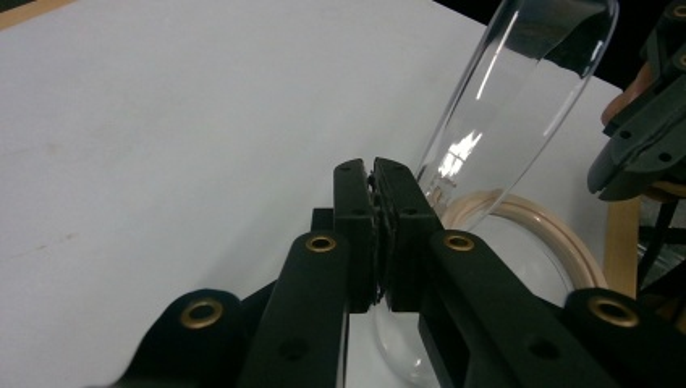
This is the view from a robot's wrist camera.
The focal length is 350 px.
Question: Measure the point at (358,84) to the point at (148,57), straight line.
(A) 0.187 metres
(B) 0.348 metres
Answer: A

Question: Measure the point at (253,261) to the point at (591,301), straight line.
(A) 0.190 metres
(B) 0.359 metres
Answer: A

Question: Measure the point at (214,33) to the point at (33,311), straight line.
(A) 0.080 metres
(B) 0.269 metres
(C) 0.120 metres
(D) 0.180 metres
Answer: B

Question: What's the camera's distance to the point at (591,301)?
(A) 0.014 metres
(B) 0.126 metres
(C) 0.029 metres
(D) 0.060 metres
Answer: D

